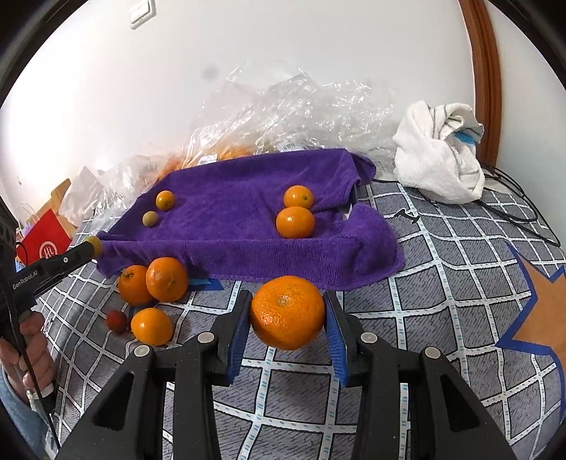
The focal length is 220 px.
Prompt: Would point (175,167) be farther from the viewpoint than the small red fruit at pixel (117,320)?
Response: Yes.

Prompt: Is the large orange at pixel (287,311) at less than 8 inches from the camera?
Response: Yes.

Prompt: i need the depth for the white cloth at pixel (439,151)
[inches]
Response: 7.4

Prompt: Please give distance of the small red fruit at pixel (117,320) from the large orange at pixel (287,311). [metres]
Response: 0.175

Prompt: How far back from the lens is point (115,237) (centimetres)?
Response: 23.6

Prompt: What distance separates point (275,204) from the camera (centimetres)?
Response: 26.4

